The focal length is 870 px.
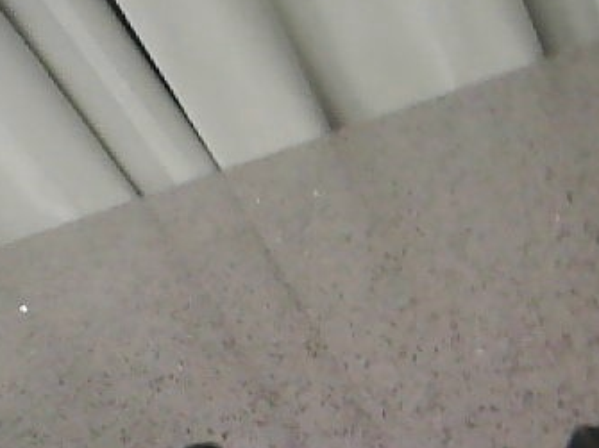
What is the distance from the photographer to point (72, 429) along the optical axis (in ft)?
1.597

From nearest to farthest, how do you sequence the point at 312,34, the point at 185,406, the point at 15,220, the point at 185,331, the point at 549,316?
1. the point at 549,316
2. the point at 185,406
3. the point at 185,331
4. the point at 312,34
5. the point at 15,220

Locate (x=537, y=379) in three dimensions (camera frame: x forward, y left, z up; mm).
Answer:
(352, -98, -64)

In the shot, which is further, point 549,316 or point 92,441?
point 92,441

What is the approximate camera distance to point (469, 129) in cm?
56.7

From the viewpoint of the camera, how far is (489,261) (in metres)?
0.436

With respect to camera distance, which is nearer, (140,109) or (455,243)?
(455,243)

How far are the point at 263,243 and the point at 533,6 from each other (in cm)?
25.0

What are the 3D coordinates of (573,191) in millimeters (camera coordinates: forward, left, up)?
(452, -144, 17)

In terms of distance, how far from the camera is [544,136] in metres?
0.515

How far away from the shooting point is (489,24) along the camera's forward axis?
0.602m

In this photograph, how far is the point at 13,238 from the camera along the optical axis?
30.86 inches

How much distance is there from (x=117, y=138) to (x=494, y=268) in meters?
0.380

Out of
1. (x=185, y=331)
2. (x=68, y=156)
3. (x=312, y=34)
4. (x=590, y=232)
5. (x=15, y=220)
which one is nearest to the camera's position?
(x=590, y=232)

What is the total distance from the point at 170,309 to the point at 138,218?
16.2 centimetres

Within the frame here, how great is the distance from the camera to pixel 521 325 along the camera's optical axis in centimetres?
38.4

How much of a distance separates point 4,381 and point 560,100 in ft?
1.285

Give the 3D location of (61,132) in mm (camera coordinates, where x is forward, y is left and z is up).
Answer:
(708, 182, 70)

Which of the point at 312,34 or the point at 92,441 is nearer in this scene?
the point at 92,441

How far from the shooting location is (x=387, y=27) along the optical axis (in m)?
0.631

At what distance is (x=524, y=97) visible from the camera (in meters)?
0.570

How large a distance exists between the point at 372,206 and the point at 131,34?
24.5 cm

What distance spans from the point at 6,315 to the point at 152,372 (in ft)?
0.664
